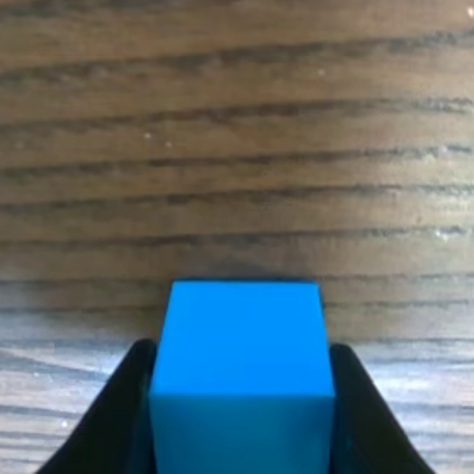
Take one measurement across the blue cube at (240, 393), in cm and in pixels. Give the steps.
Physical size ≈ 2.5 cm
Opposite edges: (150, 393), (333, 393)
Size in pixels = 333 − 150 = 183 px
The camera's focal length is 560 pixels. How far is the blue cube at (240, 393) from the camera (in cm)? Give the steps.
Distance from the camera = focal length × physical size ÷ size in pixels = 560 × 2.5 ÷ 183 = 7.7 cm
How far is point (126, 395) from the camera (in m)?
0.07
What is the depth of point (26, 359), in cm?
10.9
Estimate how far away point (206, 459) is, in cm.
7.5
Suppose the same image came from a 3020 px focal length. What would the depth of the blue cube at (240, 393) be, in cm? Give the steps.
Distance from the camera = focal length × physical size ÷ size in pixels = 3020 × 2.5 ÷ 183 = 41.3 cm
